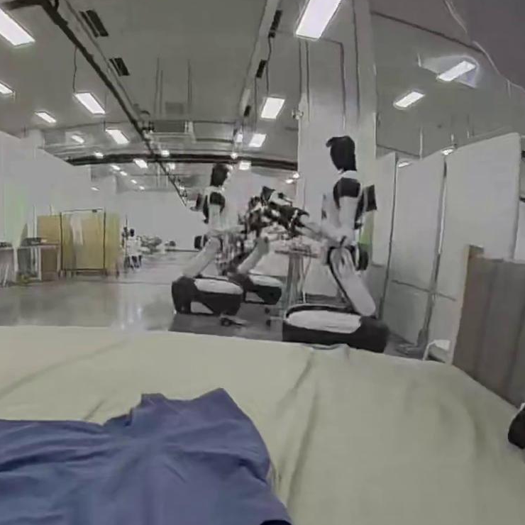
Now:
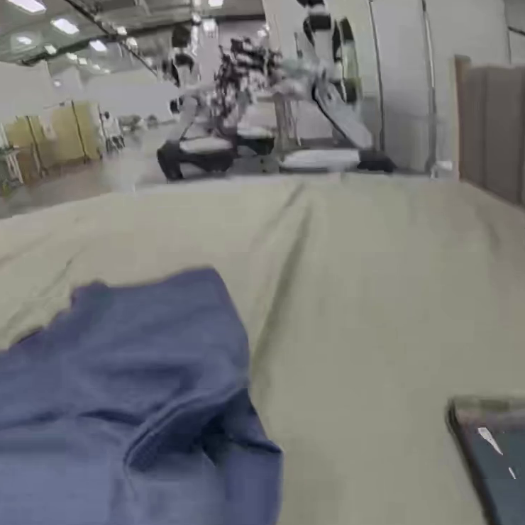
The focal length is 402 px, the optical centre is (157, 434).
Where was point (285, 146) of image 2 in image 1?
[291, 299]
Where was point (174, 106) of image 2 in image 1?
[198, 242]
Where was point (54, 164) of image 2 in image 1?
[74, 268]
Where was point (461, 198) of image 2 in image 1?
[453, 389]
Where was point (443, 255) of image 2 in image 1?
[432, 454]
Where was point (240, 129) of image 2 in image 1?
[252, 275]
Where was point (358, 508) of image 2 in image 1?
out of view
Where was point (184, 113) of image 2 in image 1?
[206, 251]
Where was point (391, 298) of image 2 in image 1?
[384, 501]
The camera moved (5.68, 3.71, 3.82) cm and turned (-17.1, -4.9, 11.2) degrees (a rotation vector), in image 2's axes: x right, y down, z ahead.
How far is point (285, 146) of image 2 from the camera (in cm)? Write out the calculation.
Match in image 1: (291, 299)
Lens distortion: too large to triangulate
Estimated depth ≈ 364.3 cm
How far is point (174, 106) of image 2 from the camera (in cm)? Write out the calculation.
Match in image 1: (198, 242)
Lens distortion: too large to triangulate
Estimated depth ≈ 292.9 cm
